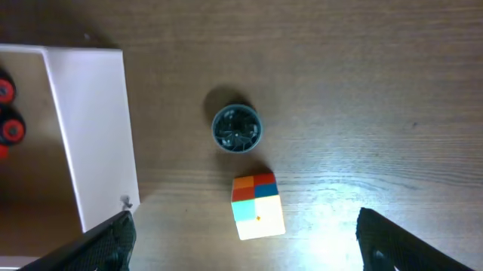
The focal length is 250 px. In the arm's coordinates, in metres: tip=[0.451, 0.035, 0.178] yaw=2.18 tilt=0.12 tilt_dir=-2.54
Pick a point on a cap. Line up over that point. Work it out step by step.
Cap: at (237, 129)
Spot straight below the gripper: (240, 120)
Error right in the picture: about -0.003 m
Error up in the picture: about -0.009 m
Picture right, in the arm's axes = (cos(yaw), sin(yaw)) = (cos(2.18), sin(2.18)) = (-0.572, 0.820)
Picture up, in the arm's axes = (-sin(yaw), cos(yaw)) = (-0.820, -0.572)
Move = error right * picture right + error up * picture up = -0.003 * (-0.572, 0.820) + (-0.009) * (-0.820, -0.572) = (0.009, 0.003) m
New position = tip + move = (0.451, 0.035) + (0.009, 0.003) = (0.460, 0.038) m
Distance to move = sqrt(0.009^2 + 0.003^2) = 0.009 m
Lined up before moving (within 0.02 m)? 0.009 < 0.02, so yes
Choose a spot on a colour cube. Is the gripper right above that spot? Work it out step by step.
Colour cube: at (257, 205)
Spot straight below the gripper: (240, 120)
Error right in the picture: about 0.018 m
Error up in the picture: about -0.084 m
Picture right, in the arm's axes = (cos(yaw), sin(yaw)) = (cos(2.18), sin(2.18)) = (-0.572, 0.820)
Picture up, in the arm's axes = (-sin(yaw), cos(yaw)) = (-0.820, -0.572)
Move = error right * picture right + error up * picture up = 0.018 * (-0.572, 0.820) + (-0.084) * (-0.820, -0.572) = (0.059, 0.063) m
New position = tip + move = (0.451, 0.035) + (0.059, 0.063) = (0.510, 0.098) m
Distance to move = sqrt(0.059^2 + 0.063^2) = 0.086 m
Lined up (within 0.02 m)? 0.086 >= 0.02, so no
